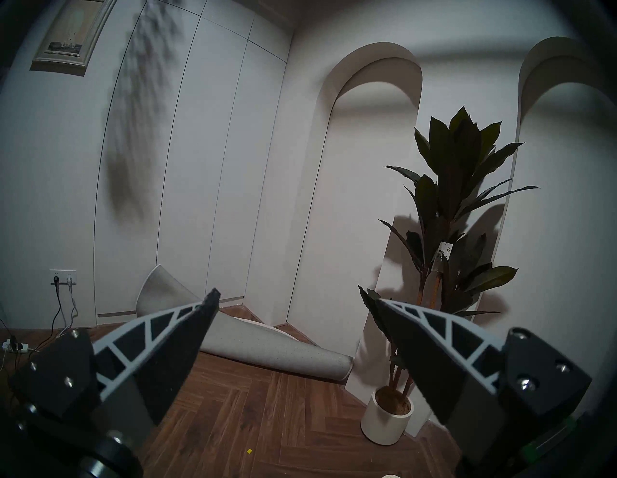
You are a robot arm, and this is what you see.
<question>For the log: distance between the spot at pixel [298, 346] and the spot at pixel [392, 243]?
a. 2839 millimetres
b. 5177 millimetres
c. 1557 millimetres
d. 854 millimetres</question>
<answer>d</answer>
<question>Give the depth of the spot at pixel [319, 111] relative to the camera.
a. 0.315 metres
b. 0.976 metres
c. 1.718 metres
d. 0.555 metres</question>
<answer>c</answer>
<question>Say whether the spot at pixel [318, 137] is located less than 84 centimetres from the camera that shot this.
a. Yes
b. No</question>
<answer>b</answer>
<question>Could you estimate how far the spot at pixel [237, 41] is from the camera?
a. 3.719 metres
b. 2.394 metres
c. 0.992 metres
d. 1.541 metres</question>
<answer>d</answer>
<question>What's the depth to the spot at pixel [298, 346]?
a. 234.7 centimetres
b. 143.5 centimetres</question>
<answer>b</answer>
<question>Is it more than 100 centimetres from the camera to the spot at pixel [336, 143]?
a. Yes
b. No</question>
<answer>a</answer>
